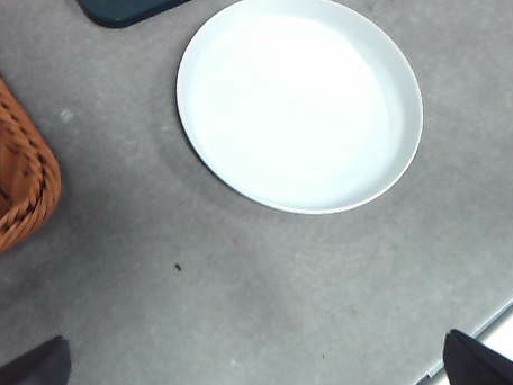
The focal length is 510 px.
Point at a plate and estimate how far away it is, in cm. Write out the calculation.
Position in the image: (299, 97)
Edge pixels: (188, 47), (412, 159)
Size in pixels = √((412 − 188)² + (159 − 47)²) = 250 px
True size ≈ 18.7 cm
Distance from the camera = focal length × true size / size in pixels = 510 × 18.7 / 250 = 38.1 cm
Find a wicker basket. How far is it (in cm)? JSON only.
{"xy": [7, 162], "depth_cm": 31.1}
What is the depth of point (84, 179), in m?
0.354
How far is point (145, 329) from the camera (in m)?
0.327
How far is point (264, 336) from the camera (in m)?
0.337
